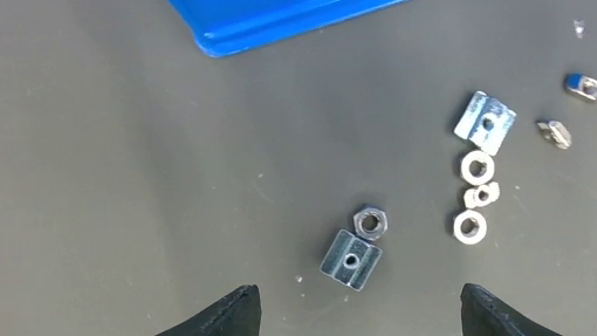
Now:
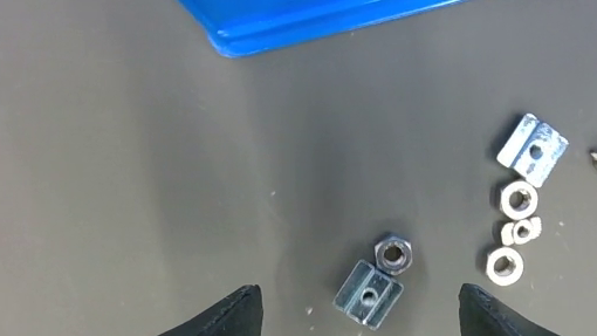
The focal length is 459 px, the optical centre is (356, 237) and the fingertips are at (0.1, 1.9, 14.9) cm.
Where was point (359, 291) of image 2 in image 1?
[342, 257]
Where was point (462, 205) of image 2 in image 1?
[428, 175]
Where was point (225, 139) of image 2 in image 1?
[214, 131]
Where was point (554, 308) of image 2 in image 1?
[517, 263]
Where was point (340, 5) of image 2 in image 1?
[308, 5]
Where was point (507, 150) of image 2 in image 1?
[463, 124]
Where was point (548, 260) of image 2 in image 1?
[508, 220]
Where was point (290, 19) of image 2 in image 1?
[267, 19]
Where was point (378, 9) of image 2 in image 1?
[342, 8]
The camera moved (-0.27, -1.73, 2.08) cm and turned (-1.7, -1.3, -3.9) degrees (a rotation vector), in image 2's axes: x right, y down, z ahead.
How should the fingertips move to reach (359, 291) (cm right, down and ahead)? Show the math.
Match in image 1: (342, 257)
Lens distortion: small
Without the rotation = (342, 257) rotated by (1.7, 1.3, 3.9) degrees = (352, 243)
Disparity in y = 243 - 291 = -48 px
Pixels from centre = 243 - 237 = 6 px
Depth = (focal length · move down - pixels from centre · move ahead) / disparity = (459 · (-1.73) - 6 · 2.08) / (-48) = (-794.07 - 12.48) / (-48) = -806.55 / (-48) = 16.8 cm
Right of the camera = (x - centre x) · depth / focal length = (359 - 356) · 16.8 / 459 = 0.1 cm
Down from the camera = (y - centre y) · depth / focal length = (291 - 237) · 16.8 / 459 = 2.0 cm
From the fingertips = (right, down, depth) - fingertips = (0.1, 2.0, 16.8) - (0.1, 1.9, 14.9) = (0.0, 0.1, 1.9) cm
Would closing now pinch that exact spot? maybe
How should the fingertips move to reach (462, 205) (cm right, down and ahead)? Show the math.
Match in image 1: (428, 175)
Lens distortion: small
Without the rotation = (428, 175) rotated by (1.7, 1.3, 3.9) degrees = (444, 166)
Disparity in y = 166 - 205 = -39 px
Pixels from centre = 166 - 237 = -71 px
Depth = (focal length · move down - pixels from centre · move ahead) / disparity = (459 · (-1.73) - (-71) · 2.08) / (-39) = (-794.07 - (-147.68)) / (-39) = -646.39 / (-39) = 16.6 cm
Right of the camera = (x - centre x) · depth / focal length = (462 - 356) · 16.6 / 459 = 3.8 cm
Down from the camera = (y - centre y) · depth / focal length = (205 - 237) · 16.6 / 459 = -1.2 cm
From the fingertips = (right, down, depth) - fingertips = (3.8, -1.2, 16.6) - (0.1, 1.9, 14.9) = (3.7, -3.1, 1.7) cm
Would closing now pinch that exact spot? no
